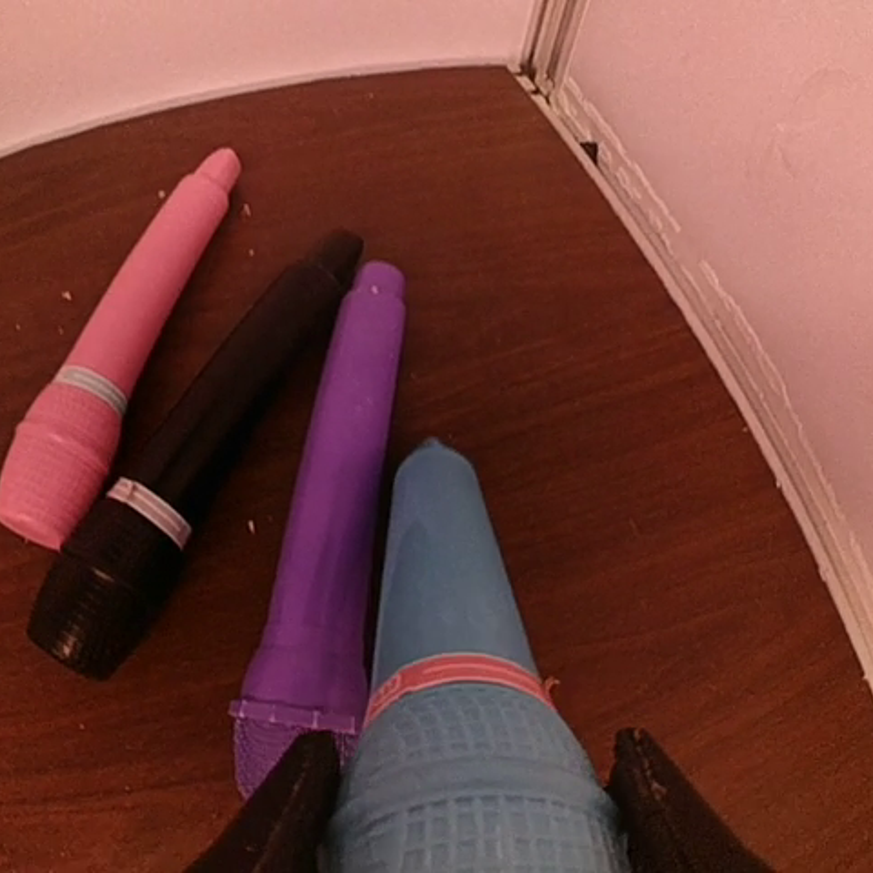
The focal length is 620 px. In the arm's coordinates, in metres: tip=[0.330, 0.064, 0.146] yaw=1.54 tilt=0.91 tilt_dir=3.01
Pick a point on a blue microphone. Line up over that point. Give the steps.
Blue microphone: pixel (453, 730)
Spot straight below the gripper: (475, 762)
Offset right in the picture ≈ -0.004 m
Offset up in the picture ≈ 0.006 m
Picture right, in the arm's axes = (cos(yaw), sin(yaw)) = (cos(1.54), sin(1.54)) = (0.031, 1.000)
Picture up, in the arm's axes = (-sin(yaw), cos(yaw)) = (-1.000, 0.031)
Move = offset right × picture right + offset up × picture up = -0.004 × (0.031, 1.000) + 0.006 × (-1.000, 0.031) = (-0.006, -0.004) m
Target = tip + move = (0.330, 0.064) + (-0.006, -0.004) = (0.324, 0.060) m
Distance to move = √((-0.006)² + (-0.004)²) = 0.007 m
Lined up before moving (within 0.02 m)? 0.007 < 0.02, so yes
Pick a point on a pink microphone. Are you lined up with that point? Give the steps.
Pink microphone: pixel (120, 348)
Spot straight below the gripper: (475, 762)
Offset right in the picture ≈ -0.138 m
Offset up in the picture ≈ 0.150 m
Picture right, in the arm's axes = (cos(yaw), sin(yaw)) = (cos(1.54), sin(1.54)) = (0.031, 1.000)
Picture up, in the arm's axes = (-sin(yaw), cos(yaw)) = (-1.000, 0.031)
Move = offset right × picture right + offset up × picture up = -0.138 × (0.031, 1.000) + 0.150 × (-1.000, 0.031) = (-0.154, -0.133) m
Target = tip + move = (0.330, 0.064) + (-0.154, -0.133) = (0.176, -0.069) m
Distance to move = √((-0.154)² + (-0.133)²) = 0.203 m
Lined up (within 0.02 m)? 0.203 ≥ 0.02, so no
